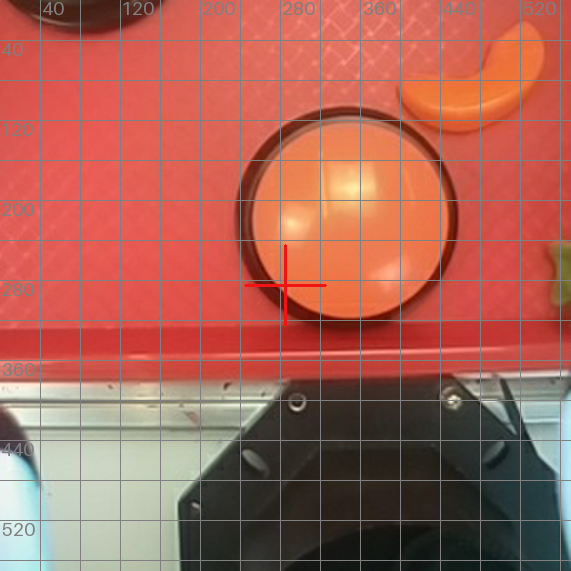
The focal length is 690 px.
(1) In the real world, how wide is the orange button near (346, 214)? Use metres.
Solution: 0.079
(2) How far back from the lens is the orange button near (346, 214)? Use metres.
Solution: 0.242
